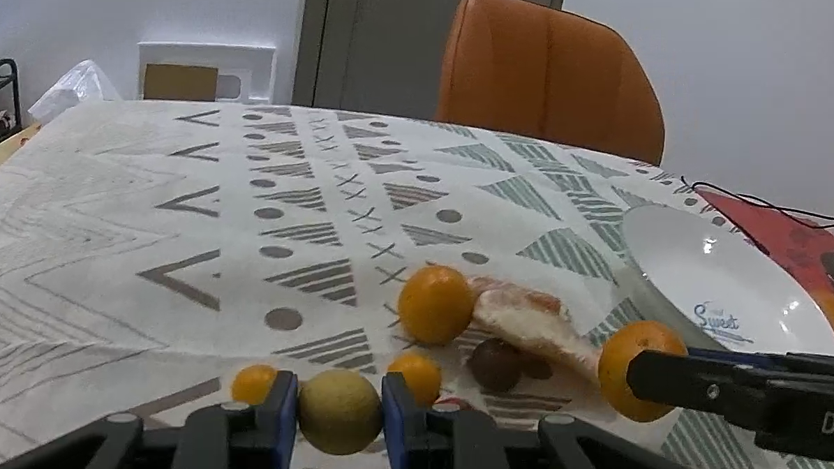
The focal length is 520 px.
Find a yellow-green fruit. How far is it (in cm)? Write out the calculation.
Position in the image: (338, 401)
Endpoints: (340, 370), (340, 454)
Apparent span = 454 - 370 = 84 px
Physical span: about 2.2 cm
Distance from the camera = focal length * physical span / apparent span = 520 * 2.2 / 84 = 13.6 cm
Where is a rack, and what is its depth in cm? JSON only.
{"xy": [5, 74], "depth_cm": 145.4}
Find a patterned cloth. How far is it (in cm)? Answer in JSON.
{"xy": [156, 247], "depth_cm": 28.0}
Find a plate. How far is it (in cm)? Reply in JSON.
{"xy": [698, 278], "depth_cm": 35.2}
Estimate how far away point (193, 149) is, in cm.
40.7
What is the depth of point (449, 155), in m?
0.469
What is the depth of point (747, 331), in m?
0.304
